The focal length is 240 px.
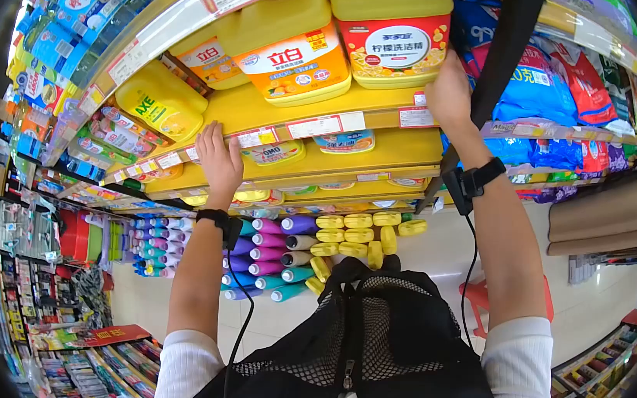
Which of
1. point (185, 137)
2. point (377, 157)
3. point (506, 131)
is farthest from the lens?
point (377, 157)

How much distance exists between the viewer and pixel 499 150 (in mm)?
477

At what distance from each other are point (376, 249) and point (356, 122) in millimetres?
895

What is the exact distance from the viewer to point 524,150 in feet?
1.519

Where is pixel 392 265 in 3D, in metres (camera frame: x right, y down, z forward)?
(0.412, 0.373, 1.240)

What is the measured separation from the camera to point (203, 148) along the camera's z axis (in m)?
0.420

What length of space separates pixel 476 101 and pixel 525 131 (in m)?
0.180

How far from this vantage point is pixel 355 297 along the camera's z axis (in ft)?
1.299

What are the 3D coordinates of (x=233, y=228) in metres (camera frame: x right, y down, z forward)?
(-0.169, 0.060, 0.449)

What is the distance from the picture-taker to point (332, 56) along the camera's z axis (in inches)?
10.85

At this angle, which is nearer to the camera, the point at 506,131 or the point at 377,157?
the point at 506,131

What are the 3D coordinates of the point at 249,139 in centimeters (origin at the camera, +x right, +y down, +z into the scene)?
(-12.7, -10.9, 41.4)

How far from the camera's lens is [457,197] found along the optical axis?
304 millimetres

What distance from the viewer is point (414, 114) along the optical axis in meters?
0.331

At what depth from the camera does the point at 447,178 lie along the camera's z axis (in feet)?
1.035

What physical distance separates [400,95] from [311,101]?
0.142 metres

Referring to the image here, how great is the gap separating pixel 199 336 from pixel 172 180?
0.759m

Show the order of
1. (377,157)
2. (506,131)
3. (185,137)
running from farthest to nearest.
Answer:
(377,157) → (185,137) → (506,131)

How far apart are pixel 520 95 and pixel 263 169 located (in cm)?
64.7

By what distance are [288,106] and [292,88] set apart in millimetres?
38

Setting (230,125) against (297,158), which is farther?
(297,158)

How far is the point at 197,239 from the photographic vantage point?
1.182ft
